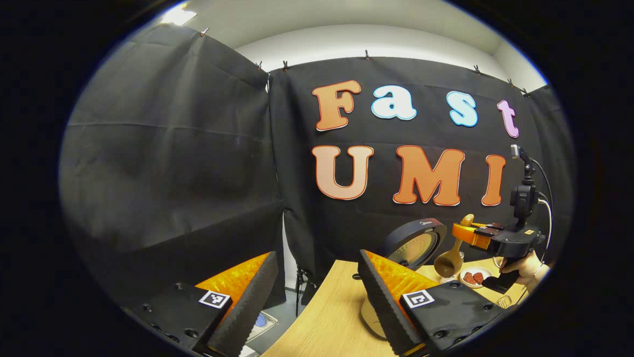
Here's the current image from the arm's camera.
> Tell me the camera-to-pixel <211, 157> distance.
Around 57.7 centimetres.
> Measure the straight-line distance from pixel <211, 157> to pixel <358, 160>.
Around 67.5 centimetres.
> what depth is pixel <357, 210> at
Around 88.4 centimetres.
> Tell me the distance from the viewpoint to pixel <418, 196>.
Around 74.3 centimetres.
